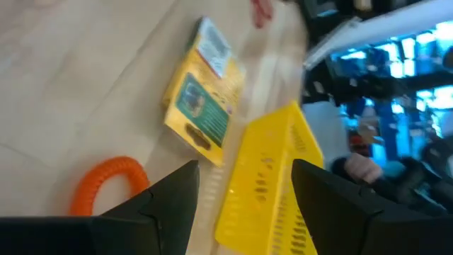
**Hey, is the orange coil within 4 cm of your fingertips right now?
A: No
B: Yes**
A: No

